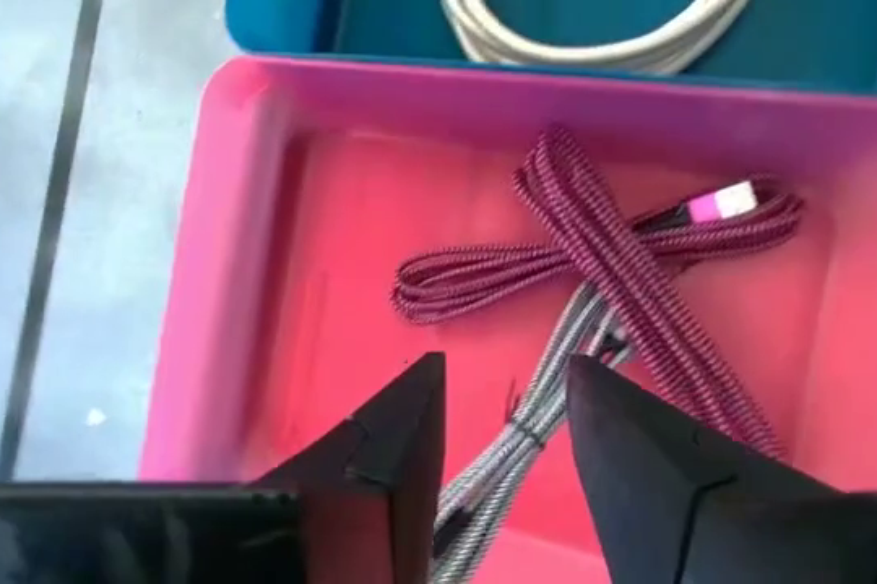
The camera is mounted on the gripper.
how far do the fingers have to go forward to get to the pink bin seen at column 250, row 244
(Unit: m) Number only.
0.134
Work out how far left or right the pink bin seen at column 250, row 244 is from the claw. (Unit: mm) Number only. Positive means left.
107
